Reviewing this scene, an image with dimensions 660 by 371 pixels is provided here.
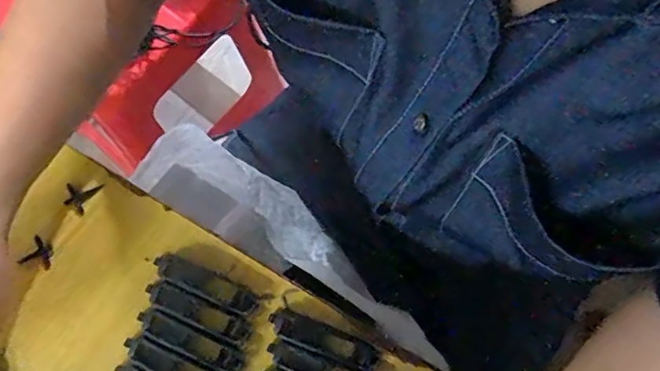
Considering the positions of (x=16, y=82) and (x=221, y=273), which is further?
(x=221, y=273)

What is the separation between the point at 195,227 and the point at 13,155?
120mm

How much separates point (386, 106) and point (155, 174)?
30.2cm

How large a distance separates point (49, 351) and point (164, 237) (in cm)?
10.2

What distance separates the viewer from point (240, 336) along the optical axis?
351 mm

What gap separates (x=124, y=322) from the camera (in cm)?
35.1

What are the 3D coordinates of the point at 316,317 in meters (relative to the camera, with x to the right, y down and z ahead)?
(-0.009, 0.088, 0.355)

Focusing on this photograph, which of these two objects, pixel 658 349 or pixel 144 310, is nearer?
pixel 658 349

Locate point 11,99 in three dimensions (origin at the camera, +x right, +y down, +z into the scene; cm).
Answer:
(-17.9, -4.8, 29.8)

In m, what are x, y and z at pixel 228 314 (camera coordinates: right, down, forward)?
(-0.068, 0.086, 0.354)

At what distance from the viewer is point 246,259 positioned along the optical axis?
36.6 centimetres

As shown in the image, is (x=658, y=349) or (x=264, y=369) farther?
(x=264, y=369)

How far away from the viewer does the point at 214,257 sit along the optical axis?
0.365m

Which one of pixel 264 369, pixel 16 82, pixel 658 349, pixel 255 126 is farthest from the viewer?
pixel 255 126

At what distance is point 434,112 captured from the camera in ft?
0.884

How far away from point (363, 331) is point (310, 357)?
38mm

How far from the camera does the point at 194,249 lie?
0.366 m

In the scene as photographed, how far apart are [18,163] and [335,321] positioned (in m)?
0.214

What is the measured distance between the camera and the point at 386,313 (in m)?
0.431

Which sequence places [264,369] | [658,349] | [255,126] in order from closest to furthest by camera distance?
1. [658,349]
2. [264,369]
3. [255,126]

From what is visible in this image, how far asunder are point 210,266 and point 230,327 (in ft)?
0.142

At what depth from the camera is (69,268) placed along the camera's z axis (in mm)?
360

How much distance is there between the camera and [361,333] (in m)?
0.350
